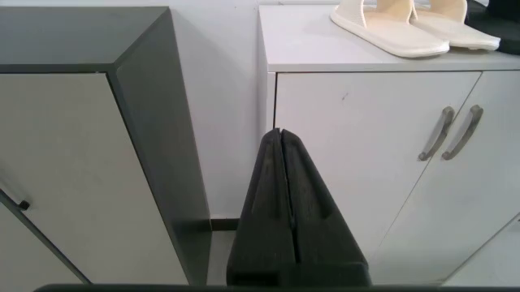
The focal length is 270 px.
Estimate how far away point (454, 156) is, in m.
0.413
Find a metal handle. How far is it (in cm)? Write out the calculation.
Location: (444, 122)
Edge pixels: (424, 161), (452, 108)
Size in the image = √((452 - 424)² + (161 - 108)²) = 60 px
Real size ≈ 8.9 cm
Depth = focal length × real size / size in the image = 270 × 8.9 / 60 = 40.0 cm
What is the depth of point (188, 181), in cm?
65.8
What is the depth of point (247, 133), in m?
0.712
